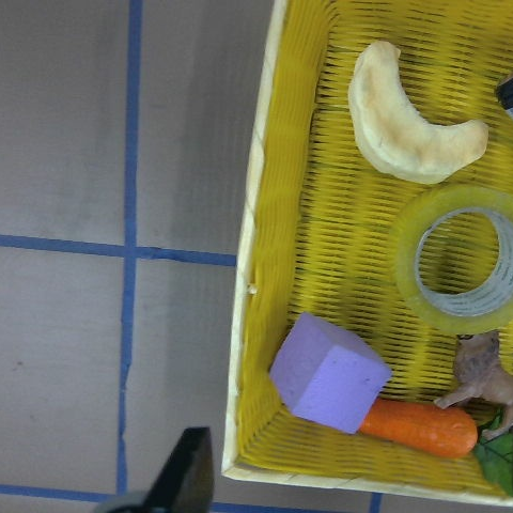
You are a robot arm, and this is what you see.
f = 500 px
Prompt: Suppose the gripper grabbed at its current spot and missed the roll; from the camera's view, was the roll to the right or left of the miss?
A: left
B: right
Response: B

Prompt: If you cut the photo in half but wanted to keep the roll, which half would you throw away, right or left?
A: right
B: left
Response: B

